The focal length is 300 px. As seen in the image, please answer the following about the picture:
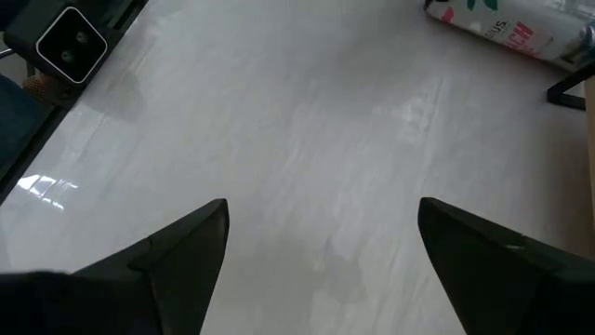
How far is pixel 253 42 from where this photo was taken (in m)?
0.265

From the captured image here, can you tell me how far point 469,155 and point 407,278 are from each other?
0.111 m

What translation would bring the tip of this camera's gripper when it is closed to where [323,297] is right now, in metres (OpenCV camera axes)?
(0.009, 0.071, 0.099)

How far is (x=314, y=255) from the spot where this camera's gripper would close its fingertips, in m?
0.116

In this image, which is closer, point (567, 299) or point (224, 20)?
point (567, 299)

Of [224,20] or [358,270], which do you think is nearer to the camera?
[358,270]

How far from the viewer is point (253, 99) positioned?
0.249 metres

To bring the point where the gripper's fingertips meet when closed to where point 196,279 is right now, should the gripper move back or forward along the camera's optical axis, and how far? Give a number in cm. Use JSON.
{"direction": "back", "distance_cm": 3.0}

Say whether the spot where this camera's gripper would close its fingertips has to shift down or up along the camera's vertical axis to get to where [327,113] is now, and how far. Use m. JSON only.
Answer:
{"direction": "up", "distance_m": 0.062}

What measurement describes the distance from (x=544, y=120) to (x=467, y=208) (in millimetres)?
109

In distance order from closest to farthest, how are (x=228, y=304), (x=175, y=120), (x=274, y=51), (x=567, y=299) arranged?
1. (x=567, y=299)
2. (x=228, y=304)
3. (x=175, y=120)
4. (x=274, y=51)

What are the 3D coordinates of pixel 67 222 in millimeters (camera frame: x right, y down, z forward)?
(-164, 40, 216)

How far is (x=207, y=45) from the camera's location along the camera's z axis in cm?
26.2

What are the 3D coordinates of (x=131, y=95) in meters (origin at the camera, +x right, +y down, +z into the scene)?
(-0.133, -0.058, 0.246)

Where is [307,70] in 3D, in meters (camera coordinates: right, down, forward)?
(0.010, -0.083, 0.259)

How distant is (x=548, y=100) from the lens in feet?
0.850

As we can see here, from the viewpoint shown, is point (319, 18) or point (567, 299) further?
point (319, 18)

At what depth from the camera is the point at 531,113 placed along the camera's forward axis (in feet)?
0.836

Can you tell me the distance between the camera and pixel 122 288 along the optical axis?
5.1 cm

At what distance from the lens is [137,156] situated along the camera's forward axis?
0.760ft

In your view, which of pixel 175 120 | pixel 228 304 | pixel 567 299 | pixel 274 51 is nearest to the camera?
pixel 567 299

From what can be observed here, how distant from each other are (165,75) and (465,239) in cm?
24.9

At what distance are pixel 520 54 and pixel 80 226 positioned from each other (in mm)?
390

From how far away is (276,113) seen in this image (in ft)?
0.808

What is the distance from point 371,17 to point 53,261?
32.1 centimetres

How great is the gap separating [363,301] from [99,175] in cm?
21.4

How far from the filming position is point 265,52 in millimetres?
262
